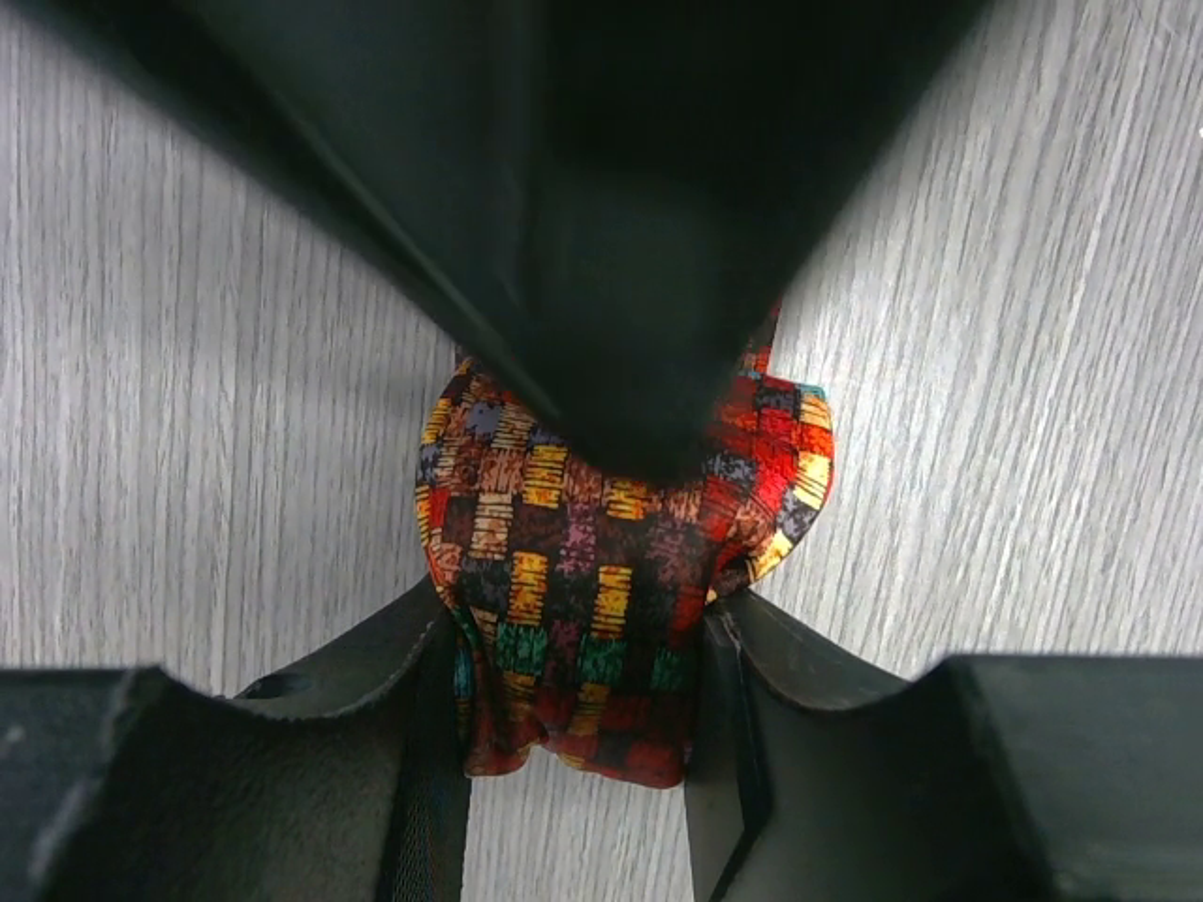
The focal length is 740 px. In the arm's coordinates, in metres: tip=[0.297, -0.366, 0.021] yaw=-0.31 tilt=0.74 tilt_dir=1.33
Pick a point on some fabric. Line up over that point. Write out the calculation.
Fabric: at (578, 574)
Going straight down, the gripper lands at: (586, 545)
Gap right in the image: about 0.002 m
Gap up in the image: about 0.009 m, after correcting for the viewing angle (in raw pixels, the point is below the landing spot)
Image right, in the arm's axes = (cos(yaw), sin(yaw)) = (cos(-0.31), sin(-0.31)) = (0.952, -0.305)
Image up, in the arm's axes = (-sin(yaw), cos(yaw)) = (0.305, 0.952)
Move = gap right * image right + gap up * image up = 0.002 * (0.952, -0.305) + 0.009 * (0.305, 0.952) = (0.005, 0.008) m
Target = tip + move = (0.297, -0.366) + (0.005, 0.008) = (0.302, -0.358) m
Distance to move = sqrt(0.005^2 + 0.008^2) = 0.009 m
Lined up before the move (within 0.02 m)? 0.009 < 0.02, so yes
